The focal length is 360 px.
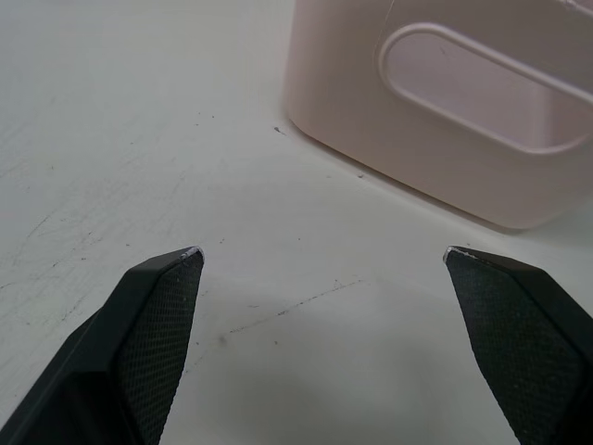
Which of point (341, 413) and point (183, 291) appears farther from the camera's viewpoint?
point (341, 413)

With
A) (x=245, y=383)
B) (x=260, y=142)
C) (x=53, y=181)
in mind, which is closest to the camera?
(x=245, y=383)

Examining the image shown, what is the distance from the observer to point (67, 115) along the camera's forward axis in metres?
0.152

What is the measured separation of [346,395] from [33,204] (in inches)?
5.12

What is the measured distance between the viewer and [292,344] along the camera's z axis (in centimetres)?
12.6

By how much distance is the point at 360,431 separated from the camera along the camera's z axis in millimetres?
110

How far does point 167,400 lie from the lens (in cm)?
7.4

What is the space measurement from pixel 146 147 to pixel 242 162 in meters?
0.041

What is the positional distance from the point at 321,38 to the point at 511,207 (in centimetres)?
10.6

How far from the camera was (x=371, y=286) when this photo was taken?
0.144 metres

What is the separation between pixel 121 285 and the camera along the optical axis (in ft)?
0.231

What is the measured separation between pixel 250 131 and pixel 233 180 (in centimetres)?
3.0

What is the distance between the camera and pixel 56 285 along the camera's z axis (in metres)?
0.120

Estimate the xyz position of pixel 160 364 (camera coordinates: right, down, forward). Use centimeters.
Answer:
(-2.7, 2.9, 7.2)

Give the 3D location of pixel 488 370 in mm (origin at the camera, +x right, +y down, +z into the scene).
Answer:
(43, 34, 81)

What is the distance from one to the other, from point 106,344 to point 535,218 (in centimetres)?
16.7

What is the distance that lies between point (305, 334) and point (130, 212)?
0.080 m

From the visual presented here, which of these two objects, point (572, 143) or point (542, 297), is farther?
point (572, 143)

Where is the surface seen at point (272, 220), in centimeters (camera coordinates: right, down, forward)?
(-1.0, 0.0, 15.0)

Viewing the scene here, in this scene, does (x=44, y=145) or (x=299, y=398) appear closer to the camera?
(x=299, y=398)

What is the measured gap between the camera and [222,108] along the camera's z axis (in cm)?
17.3

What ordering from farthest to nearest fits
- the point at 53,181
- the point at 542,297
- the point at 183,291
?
the point at 53,181
the point at 183,291
the point at 542,297

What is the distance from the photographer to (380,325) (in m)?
0.134
